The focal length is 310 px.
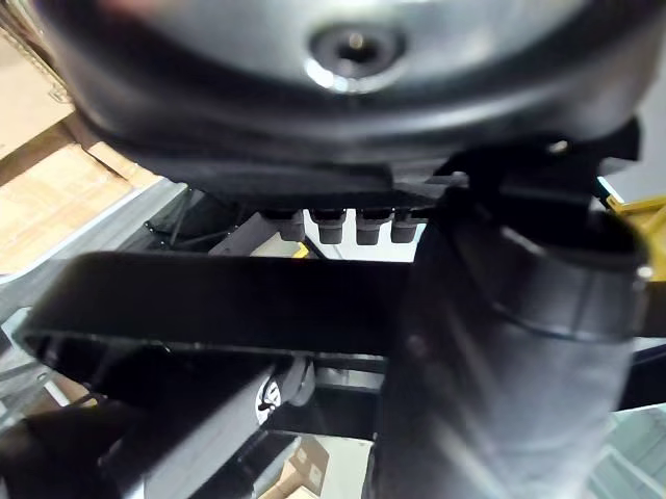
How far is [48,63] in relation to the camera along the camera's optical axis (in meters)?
0.285

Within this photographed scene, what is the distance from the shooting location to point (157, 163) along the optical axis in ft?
0.215

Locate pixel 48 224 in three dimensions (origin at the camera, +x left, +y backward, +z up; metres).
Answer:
(0.447, -0.459, 0.069)

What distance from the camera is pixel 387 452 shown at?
8.3 cm

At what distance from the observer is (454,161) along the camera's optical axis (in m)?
0.059

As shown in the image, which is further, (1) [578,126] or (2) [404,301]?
(2) [404,301]

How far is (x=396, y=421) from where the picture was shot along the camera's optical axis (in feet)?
0.259

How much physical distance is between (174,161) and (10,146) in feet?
1.433

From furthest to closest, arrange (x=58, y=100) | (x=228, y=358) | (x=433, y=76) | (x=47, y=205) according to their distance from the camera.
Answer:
(x=47, y=205), (x=58, y=100), (x=228, y=358), (x=433, y=76)

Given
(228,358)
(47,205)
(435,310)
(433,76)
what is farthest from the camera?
(47,205)

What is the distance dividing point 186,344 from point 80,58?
2.87 inches

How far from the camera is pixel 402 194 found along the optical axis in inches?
3.11

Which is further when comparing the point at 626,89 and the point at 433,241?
the point at 433,241

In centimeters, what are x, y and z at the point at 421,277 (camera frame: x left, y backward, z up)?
(-1.6, -7.0, -0.2)

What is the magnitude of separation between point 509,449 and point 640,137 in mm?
64

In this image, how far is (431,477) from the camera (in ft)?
0.243

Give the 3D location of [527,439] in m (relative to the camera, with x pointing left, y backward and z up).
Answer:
(-0.037, -0.066, -0.035)

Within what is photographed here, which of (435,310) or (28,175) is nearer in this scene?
(435,310)

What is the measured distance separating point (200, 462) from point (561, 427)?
9.8cm

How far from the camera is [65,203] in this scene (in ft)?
1.480

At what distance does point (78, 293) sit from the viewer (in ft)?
0.340

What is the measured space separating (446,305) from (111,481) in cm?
11.6

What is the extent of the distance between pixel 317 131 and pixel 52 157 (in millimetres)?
491
